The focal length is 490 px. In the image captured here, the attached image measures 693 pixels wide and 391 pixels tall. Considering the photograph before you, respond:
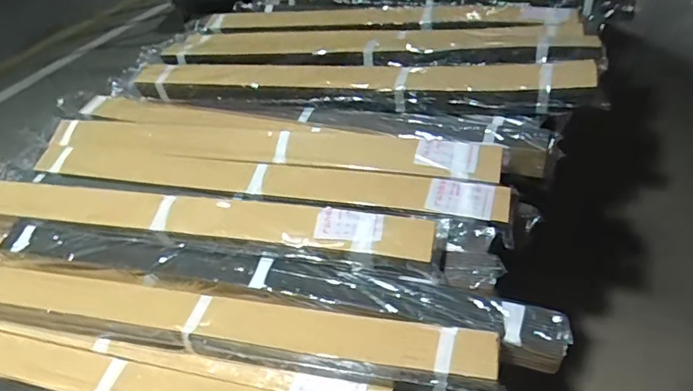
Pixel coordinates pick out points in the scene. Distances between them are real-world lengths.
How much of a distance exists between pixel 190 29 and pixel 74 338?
40.05 inches

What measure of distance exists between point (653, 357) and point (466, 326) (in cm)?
144.6

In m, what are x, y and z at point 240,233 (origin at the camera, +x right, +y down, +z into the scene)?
(-0.173, 0.061, 0.791)

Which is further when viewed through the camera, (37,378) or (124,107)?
(124,107)

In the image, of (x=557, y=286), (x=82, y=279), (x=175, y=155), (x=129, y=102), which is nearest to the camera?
(x=82, y=279)

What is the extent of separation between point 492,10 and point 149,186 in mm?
962

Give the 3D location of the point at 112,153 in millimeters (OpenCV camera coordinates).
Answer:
(-503, -90, 1047)

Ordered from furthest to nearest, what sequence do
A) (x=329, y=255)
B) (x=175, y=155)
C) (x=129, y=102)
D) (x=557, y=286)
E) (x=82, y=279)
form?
(x=557, y=286) > (x=129, y=102) > (x=175, y=155) > (x=82, y=279) > (x=329, y=255)

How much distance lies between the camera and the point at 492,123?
95.8cm

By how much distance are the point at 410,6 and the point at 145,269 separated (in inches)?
38.72

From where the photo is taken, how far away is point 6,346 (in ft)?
2.672

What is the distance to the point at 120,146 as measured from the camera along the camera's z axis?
3.455 ft

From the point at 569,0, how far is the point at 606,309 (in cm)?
114.4

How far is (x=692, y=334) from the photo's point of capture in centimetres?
177.9

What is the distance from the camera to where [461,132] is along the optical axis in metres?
0.937

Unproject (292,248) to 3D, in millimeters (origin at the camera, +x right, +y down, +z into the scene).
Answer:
(-84, 82, 757)

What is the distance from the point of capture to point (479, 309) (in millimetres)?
714

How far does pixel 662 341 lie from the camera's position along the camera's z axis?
1.769m

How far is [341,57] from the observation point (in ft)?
3.510

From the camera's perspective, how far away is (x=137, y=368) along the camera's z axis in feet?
2.517

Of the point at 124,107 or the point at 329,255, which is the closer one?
the point at 329,255

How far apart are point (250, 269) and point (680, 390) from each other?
1641 millimetres

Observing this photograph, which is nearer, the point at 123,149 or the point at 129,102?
the point at 123,149
